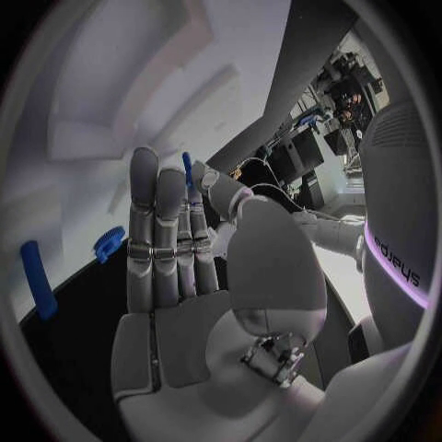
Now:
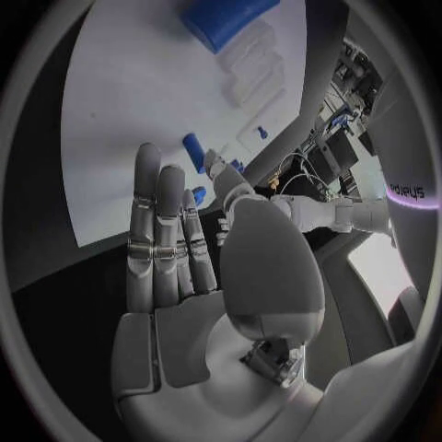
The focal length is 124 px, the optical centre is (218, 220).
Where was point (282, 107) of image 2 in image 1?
[234, 103]
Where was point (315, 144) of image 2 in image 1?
[280, 140]
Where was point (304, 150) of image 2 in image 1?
[268, 145]
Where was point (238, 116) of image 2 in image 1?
[123, 142]
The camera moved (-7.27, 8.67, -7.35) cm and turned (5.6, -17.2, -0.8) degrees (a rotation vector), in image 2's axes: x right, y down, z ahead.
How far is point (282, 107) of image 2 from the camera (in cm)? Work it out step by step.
Match in image 1: (234, 103)
Lens distortion: too large to triangulate
Depth by eye ≈ 18.6 cm
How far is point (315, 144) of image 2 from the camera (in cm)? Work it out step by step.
Match in image 1: (280, 140)
Lens distortion: too large to triangulate
Depth by eye ≈ 88.1 cm
